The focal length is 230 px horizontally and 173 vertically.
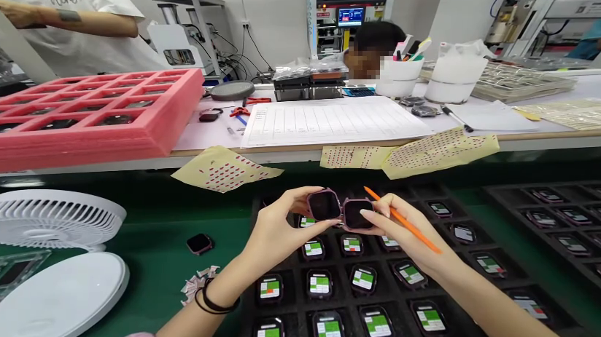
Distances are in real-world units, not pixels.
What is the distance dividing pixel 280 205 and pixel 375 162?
209 mm

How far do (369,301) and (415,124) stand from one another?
36.2 cm

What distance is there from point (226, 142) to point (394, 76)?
420 mm

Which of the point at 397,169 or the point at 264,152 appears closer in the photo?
the point at 264,152

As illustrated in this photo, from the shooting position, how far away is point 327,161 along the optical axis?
39.2 centimetres

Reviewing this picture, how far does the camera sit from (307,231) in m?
0.277

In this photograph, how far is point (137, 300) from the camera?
1.314 ft

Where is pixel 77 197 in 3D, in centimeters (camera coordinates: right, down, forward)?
(-32.5, 5.5, 34.8)

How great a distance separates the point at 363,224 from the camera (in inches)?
11.64

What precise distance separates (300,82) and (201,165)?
0.322 meters

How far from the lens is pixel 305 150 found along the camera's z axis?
0.367 metres

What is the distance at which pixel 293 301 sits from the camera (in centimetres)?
35.1

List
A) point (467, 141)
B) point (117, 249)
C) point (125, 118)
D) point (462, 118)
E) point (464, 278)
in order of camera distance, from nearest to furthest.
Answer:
point (464, 278) → point (125, 118) → point (467, 141) → point (462, 118) → point (117, 249)

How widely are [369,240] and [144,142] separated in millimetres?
411

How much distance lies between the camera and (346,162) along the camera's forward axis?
39.7 cm

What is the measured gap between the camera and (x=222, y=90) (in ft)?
1.880

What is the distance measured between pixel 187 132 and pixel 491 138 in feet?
1.668

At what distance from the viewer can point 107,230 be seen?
392mm

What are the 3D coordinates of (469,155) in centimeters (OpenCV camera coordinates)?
(28.9, -3.0, 39.3)

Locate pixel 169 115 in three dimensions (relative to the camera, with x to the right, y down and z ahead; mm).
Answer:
(-202, -110, 354)

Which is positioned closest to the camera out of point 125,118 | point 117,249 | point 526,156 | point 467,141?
point 125,118

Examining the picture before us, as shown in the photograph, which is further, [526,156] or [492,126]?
[526,156]

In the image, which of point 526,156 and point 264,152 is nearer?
point 264,152
